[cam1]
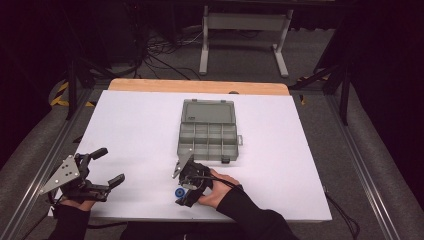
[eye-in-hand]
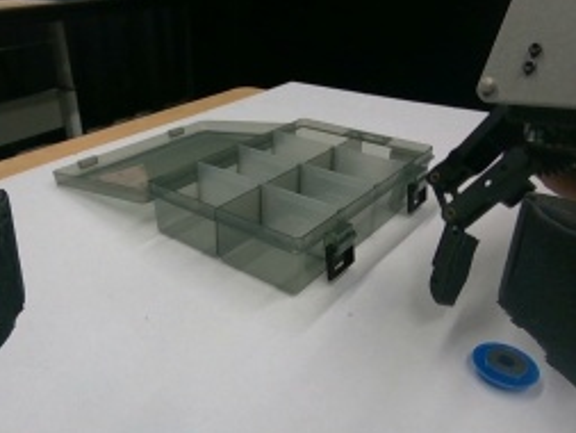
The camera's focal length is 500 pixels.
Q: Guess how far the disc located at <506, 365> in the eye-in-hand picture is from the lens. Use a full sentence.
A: Seen from the camera, the disc located at <506, 365> in the eye-in-hand picture lies at a depth of 24.0 cm.
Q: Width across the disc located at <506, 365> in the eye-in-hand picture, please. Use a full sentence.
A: Edge to edge, the disc located at <506, 365> in the eye-in-hand picture spans 3.0 cm.
